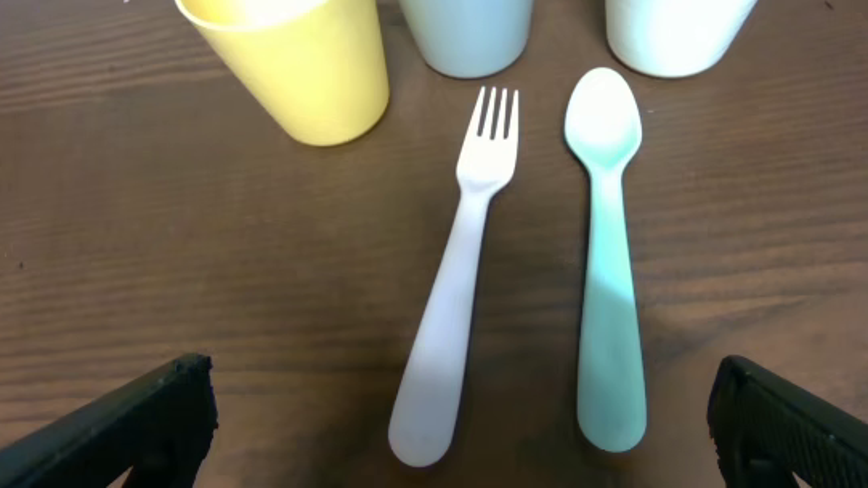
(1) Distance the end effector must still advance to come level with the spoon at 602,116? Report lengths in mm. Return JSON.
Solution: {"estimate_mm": 160}
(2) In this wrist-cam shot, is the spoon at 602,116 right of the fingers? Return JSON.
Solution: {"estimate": true}
